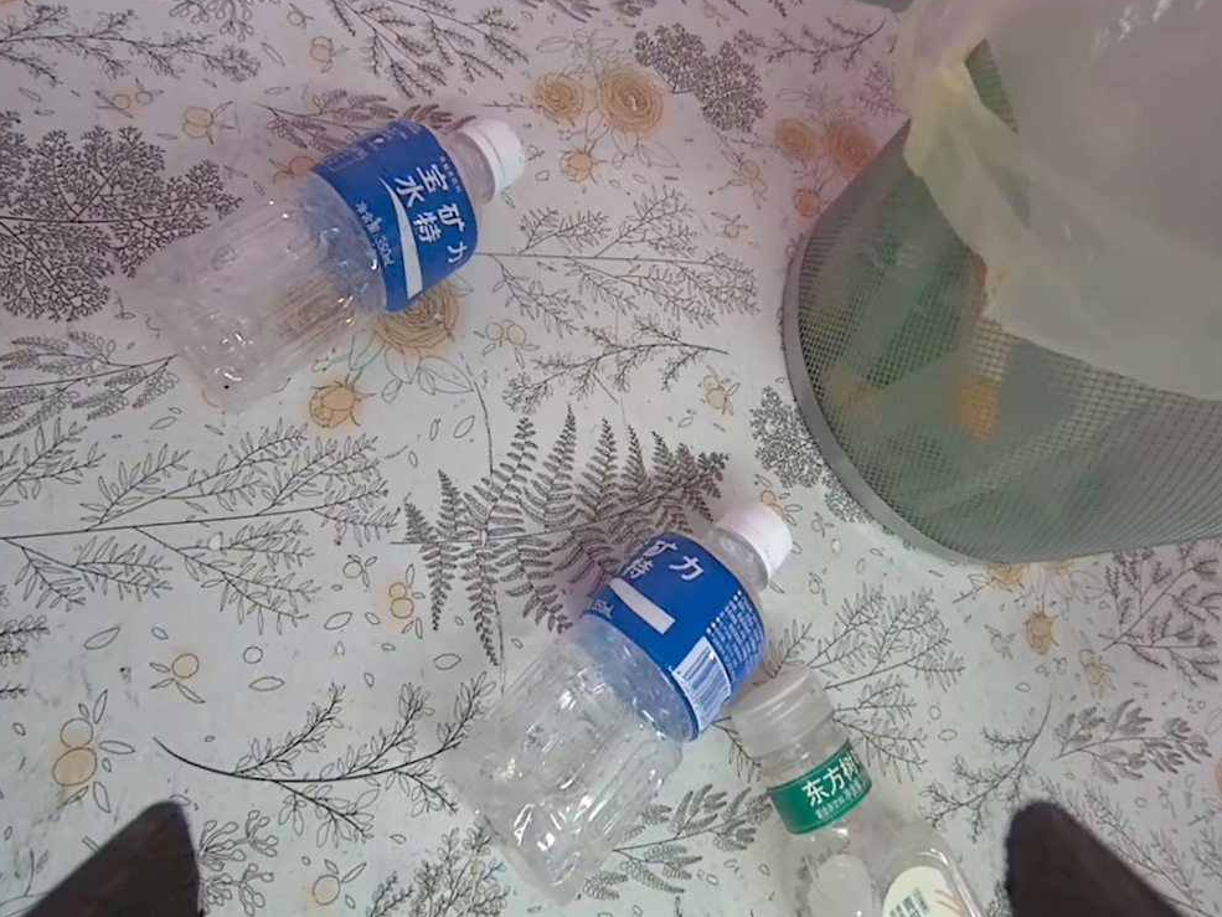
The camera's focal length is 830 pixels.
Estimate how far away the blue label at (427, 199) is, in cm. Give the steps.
Physical span ≈ 4.3 cm
Opposite edges: (366, 232), (462, 181)
Apparent span = sqrt((462 - 366)^2 + (232 - 181)^2) = 109 px
Depth = focal length * physical span / apparent span = 830 * 4.3 / 109 = 32.7 cm
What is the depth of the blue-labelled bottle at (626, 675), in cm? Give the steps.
Physical span ≈ 6.0 cm
Opposite edges: (569, 630), (700, 733)
Apparent span = sqrt((700 - 569)^2 + (733 - 630)^2) = 167 px
Depth = focal length * physical span / apparent span = 830 * 6.0 / 167 = 29.8 cm
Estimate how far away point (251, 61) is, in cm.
38.9
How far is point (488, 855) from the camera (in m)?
0.321
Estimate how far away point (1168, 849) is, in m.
0.429
